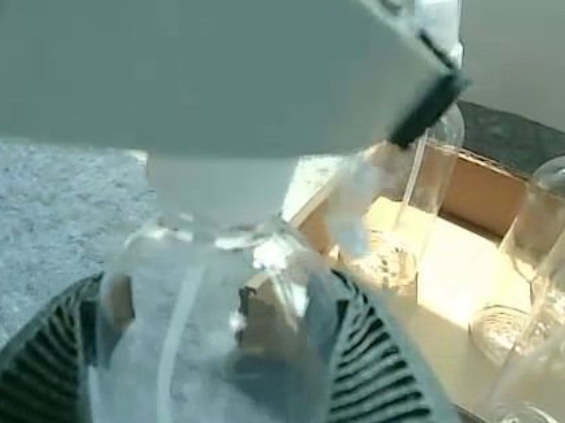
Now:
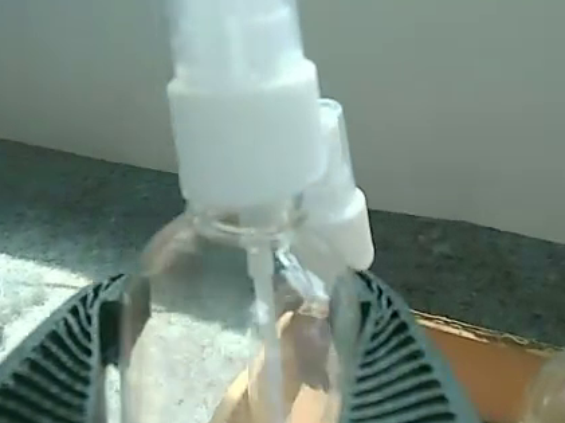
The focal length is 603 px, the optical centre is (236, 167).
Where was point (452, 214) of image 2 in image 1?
[510, 107]
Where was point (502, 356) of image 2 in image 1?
[524, 191]
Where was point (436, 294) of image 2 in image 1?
hidden
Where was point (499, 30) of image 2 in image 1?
out of view
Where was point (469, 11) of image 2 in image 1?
out of view
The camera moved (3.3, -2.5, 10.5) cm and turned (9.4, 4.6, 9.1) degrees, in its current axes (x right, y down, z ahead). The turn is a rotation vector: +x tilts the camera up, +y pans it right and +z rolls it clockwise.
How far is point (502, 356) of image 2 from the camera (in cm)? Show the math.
Same point in image 1: (524, 191)
Lens distortion: small
Corrected for the turn = (524, 191) rotated by (-9.4, -4.6, -9.1) degrees = (478, 247)
Parallax in y = 247 − 356 = -109 px
Pixels from centre = 247 − 167 = 80 px
Depth = (focal length × move down − pixels from centre × move ahead) ÷ parallax = (603 × (-2.5) − 80 × 10.5) ÷ (-109) = (-1507.5 − 840) ÷ (-109) = -2347.5 ÷ (-109) = 21.5 cm
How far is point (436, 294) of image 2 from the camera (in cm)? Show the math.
Same point in image 1: hidden, so can't triangulate
Depth ≈ 30.2 cm
